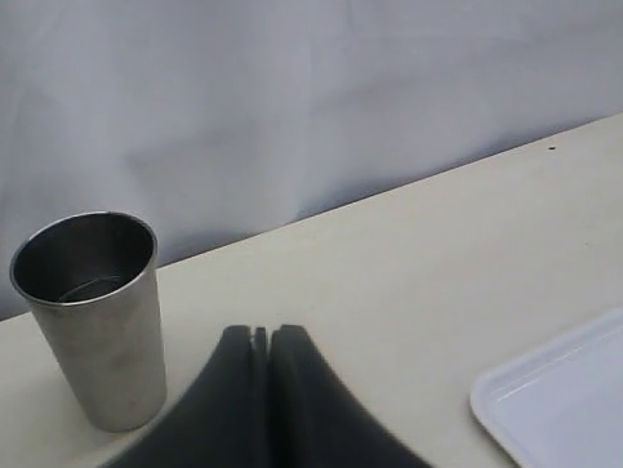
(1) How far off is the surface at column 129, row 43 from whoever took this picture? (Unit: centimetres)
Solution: 47.8 cm
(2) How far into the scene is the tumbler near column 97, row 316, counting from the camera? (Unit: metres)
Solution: 0.373 m
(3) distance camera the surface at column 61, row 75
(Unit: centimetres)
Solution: 46.6 cm
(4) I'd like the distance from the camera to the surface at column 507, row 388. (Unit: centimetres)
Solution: 48.7 cm
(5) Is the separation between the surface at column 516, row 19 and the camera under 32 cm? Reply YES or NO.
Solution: NO
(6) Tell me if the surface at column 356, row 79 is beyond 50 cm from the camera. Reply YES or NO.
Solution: YES
